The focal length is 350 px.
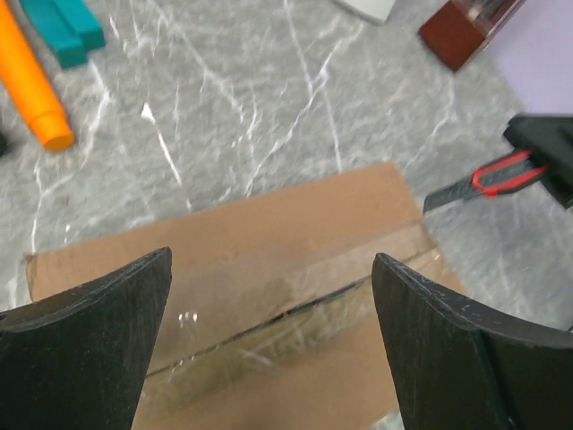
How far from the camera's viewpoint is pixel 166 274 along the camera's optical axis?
0.143 metres

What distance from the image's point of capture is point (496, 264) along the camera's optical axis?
443 millimetres

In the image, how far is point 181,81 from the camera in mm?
376

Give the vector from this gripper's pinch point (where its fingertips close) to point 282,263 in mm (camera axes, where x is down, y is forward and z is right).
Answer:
(13, 80, 4)

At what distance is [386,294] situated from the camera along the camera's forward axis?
12.7cm

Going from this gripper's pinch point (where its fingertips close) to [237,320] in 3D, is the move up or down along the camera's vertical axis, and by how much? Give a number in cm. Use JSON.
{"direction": "down", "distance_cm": 4.3}

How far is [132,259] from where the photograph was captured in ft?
0.648

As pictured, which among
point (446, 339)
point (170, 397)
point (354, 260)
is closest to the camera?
point (446, 339)

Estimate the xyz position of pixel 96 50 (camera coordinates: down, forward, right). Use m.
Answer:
(-0.170, 0.354, -0.193)

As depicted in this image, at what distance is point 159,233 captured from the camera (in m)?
0.208

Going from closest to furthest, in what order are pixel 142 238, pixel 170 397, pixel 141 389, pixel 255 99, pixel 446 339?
pixel 446 339, pixel 141 389, pixel 170 397, pixel 142 238, pixel 255 99

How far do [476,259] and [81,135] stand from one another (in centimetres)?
45.9

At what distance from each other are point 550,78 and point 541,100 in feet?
0.120

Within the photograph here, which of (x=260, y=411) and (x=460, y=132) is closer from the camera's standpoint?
(x=260, y=411)

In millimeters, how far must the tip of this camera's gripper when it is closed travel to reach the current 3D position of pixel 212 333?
78

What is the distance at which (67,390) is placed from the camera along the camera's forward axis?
0.258 feet

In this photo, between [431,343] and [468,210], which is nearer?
[431,343]

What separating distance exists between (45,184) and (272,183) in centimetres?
20.5

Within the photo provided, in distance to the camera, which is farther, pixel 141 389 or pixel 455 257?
pixel 455 257

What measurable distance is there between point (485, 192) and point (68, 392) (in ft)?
1.038

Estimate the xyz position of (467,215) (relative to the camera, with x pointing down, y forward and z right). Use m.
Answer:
(-0.002, 0.456, 0.239)

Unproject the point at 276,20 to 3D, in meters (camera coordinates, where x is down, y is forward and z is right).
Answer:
(-0.262, 0.463, -0.012)

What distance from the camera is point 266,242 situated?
231 millimetres

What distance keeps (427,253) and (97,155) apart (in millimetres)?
298

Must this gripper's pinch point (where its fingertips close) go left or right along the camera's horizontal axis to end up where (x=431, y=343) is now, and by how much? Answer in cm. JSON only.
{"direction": "right", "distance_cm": 4.3}

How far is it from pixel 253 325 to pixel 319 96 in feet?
1.056

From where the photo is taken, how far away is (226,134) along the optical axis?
0.373 m
